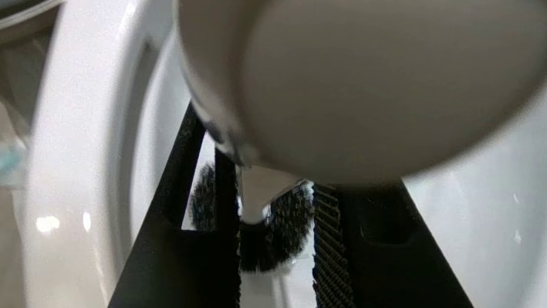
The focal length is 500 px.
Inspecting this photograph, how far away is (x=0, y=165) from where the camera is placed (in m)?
0.675

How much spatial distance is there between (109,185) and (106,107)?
41mm

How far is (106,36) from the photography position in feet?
0.872

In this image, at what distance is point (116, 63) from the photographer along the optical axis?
26.3cm

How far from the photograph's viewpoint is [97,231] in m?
0.238

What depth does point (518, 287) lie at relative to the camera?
1.070 feet

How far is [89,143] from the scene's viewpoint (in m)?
0.246

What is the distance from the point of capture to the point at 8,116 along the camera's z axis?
0.702 m

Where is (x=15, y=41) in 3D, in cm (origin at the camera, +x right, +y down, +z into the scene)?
(-23.1, -10.0, 41.7)

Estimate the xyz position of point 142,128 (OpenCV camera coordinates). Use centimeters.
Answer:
(-8.5, -1.6, 31.6)

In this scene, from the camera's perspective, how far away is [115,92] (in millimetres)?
266

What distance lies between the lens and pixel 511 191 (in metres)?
0.351

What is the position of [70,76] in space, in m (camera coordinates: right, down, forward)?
(-0.110, -0.041, 0.257)

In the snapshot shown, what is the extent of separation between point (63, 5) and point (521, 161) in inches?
12.21
